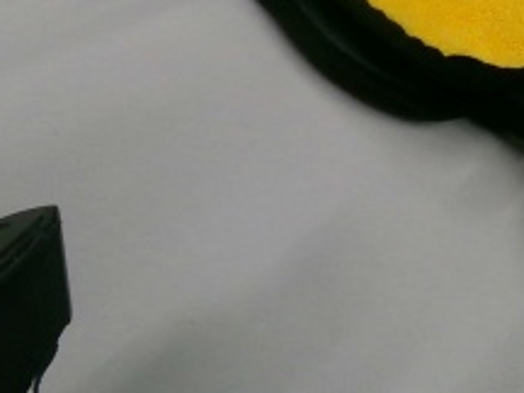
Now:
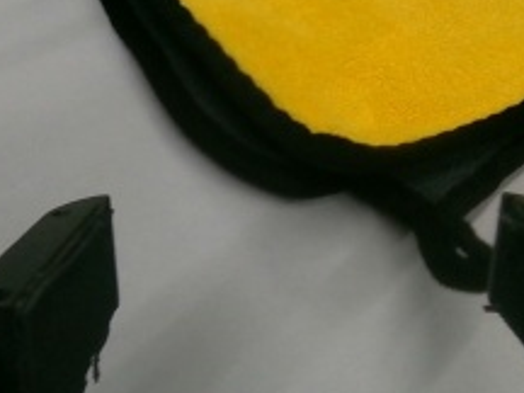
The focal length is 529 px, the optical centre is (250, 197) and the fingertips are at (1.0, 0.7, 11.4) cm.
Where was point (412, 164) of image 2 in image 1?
out of view
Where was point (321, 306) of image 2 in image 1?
[454, 212]
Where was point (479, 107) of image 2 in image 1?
out of view
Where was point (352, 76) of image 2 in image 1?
[465, 18]
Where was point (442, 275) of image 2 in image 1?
out of view
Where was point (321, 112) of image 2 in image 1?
[444, 44]
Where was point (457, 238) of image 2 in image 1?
out of view
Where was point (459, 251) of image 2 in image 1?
out of view
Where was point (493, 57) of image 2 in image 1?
out of view
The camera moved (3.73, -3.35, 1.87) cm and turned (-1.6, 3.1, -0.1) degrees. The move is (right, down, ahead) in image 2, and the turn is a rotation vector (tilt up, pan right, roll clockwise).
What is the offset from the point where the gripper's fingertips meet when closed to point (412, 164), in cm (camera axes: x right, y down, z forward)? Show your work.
Same point in image 1: out of view, so can't triangulate
Depth ≈ 17.4 cm
Right of the camera = (x - centre x) × depth / focal length = (412 - 250) × 17.4 / 529 = 5.3 cm
Down from the camera = (y - centre y) × depth / focal length = (164 - 197) × 17.4 / 529 = -1.1 cm
From the fingertips = (right, down, depth) - fingertips = (5.3, -1.1, 17.4) - (1.0, 0.7, 11.4) = (4.3, -1.8, 6.0) cm
Would the fingertips close on that exact spot? no
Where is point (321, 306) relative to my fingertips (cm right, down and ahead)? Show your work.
Same point in image 1: (454, 212)
Lens distortion: small
Without the rotation = (454, 212) rotated by (1.6, -3.1, 0.1) degrees = (422, 197)
Disparity in y = 197 - 306 = -109 px
Pixels from centre = 197 - 197 = 0 px
Depth = (focal length × move down - pixels from centre × move ahead) / disparity = (529 × (-3.35) - 0 × 1.87) / (-109) = (-1772.15 - 0) / (-109) = -1772.15 / (-109) = 16.3 cm
Right of the camera = (x - centre x) × depth / focal length = (321 - 250) × 16.3 / 529 = 2.2 cm
Down from the camera = (y - centre y) × depth / focal length = (306 - 197) × 16.3 / 529 = 3.4 cm
From the fingertips = (right, down, depth) - fingertips = (2.2, 3.4, 16.3) - (1.0, 0.7, 11.4) = (1.2, 2.7, 4.9) cm
Would the fingertips close on that exact spot? no
